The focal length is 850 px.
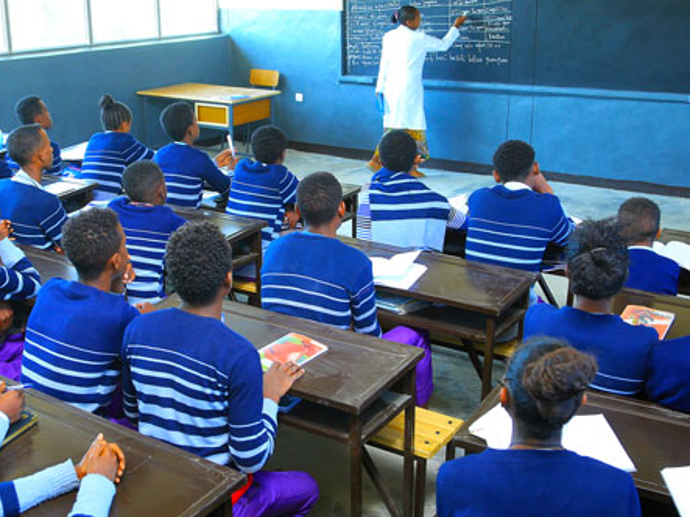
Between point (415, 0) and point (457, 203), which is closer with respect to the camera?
point (457, 203)

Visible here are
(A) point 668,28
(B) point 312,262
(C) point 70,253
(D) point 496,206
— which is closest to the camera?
(C) point 70,253

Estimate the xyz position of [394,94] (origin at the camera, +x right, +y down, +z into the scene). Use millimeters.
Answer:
(434, -1448, 7492)

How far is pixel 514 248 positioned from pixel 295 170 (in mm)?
4594

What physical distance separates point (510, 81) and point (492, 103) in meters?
0.25

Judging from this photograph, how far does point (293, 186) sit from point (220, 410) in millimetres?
2492

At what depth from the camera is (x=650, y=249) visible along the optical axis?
3371 mm

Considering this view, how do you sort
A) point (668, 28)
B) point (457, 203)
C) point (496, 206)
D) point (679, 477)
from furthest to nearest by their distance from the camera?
point (668, 28), point (457, 203), point (496, 206), point (679, 477)

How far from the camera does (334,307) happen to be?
2918mm

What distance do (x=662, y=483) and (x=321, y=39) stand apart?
718cm

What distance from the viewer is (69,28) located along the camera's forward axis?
7849 millimetres

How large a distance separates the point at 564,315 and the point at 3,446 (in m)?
1.54

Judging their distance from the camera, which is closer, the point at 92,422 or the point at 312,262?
the point at 92,422

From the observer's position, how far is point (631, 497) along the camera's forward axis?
5.37 feet

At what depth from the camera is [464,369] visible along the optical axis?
414 cm

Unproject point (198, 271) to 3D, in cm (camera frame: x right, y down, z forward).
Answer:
(-38, 3, 217)

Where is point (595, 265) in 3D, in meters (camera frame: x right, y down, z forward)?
(0.69, 0.02, 2.42)

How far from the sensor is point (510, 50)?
753 centimetres

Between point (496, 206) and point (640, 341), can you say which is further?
point (496, 206)

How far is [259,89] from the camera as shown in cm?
884

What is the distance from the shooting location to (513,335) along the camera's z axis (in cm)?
359

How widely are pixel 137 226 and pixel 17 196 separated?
761 mm

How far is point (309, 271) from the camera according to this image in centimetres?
293
